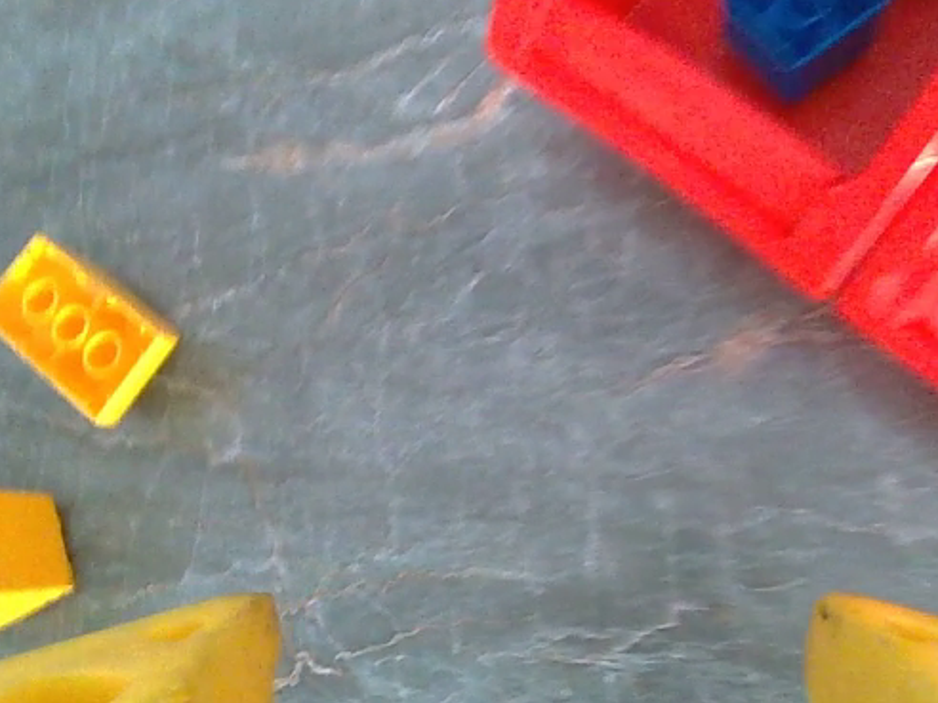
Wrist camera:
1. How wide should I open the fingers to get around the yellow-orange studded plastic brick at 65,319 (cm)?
About 3.5 cm across.
